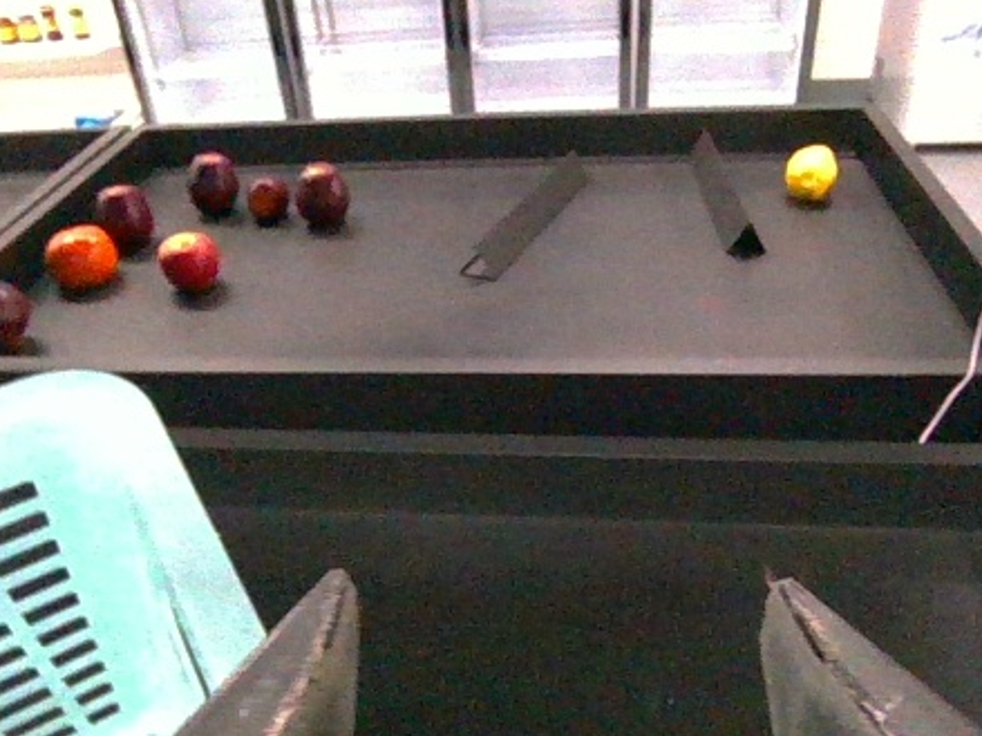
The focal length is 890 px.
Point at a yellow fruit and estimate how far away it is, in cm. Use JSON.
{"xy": [808, 171], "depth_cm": 118.9}
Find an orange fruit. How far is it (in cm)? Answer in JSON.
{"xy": [83, 258], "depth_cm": 111.2}
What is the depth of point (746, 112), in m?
1.331
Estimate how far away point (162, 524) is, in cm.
26.3
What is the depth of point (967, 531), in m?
0.701
